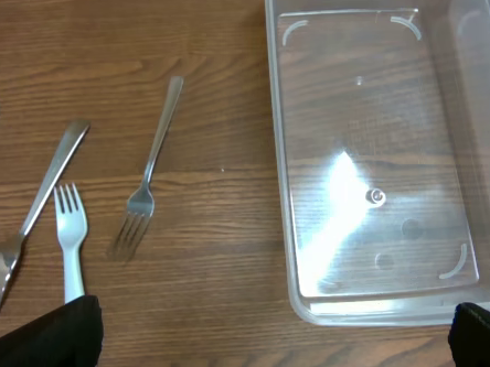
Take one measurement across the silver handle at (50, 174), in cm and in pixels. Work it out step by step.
Actual size ≈ 10.7 cm
Edges: (22, 226), (82, 120)
Size in the image = √((82 − 22)² + (226 − 120)²) = 122 px
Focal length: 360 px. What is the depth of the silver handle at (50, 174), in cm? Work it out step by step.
Distance from the camera = focal length × actual size / size in the image = 360 × 10.7 / 122 = 31.6 cm
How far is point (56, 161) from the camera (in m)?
0.33
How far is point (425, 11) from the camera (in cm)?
38.1
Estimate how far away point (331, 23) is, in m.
0.38
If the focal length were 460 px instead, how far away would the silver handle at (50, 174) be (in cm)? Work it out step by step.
Distance from the camera = focal length × actual size / size in the image = 460 × 10.7 / 122 = 40.3 cm
